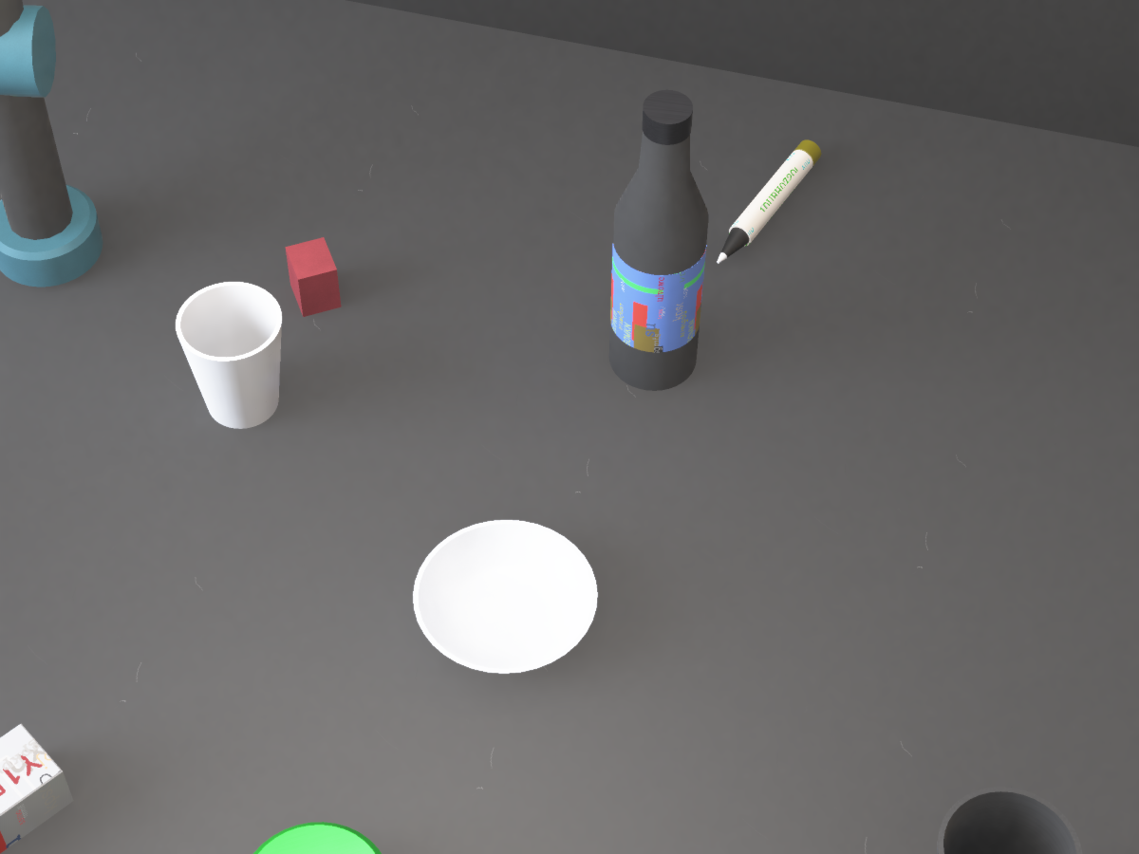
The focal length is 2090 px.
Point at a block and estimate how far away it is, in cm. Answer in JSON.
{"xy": [313, 276], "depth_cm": 142.5}
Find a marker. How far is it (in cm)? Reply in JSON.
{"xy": [771, 197], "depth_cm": 150.4}
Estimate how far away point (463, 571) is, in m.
1.310
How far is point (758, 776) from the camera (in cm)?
123.1
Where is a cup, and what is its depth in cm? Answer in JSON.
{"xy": [233, 333], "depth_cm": 138.9}
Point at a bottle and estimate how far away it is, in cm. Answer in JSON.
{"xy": [659, 254], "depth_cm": 130.9}
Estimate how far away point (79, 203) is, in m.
1.470
